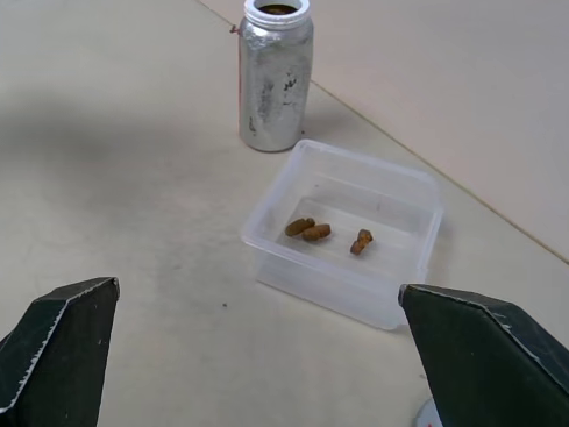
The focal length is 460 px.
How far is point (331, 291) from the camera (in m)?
0.291
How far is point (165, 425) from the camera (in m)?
0.238
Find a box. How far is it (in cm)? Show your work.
Location: (348, 228)
Edge pixels: (263, 198), (428, 260)
Size in pixels = sqrt((428 - 263)^2 + (260 - 198)^2) = 176 px
Physical size ≈ 11.4 cm
Distance = focal length * physical size / size in pixels = 460 * 11.4 / 176 = 29.8 cm
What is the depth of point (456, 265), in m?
0.300
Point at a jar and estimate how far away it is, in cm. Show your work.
Location: (274, 71)
Edge pixels: (240, 70), (310, 70)
Size in pixels = 310 - 240 = 70 px
Physical size ≈ 5.2 cm
Distance = focal length * physical size / size in pixels = 460 * 5.2 / 70 = 34.2 cm
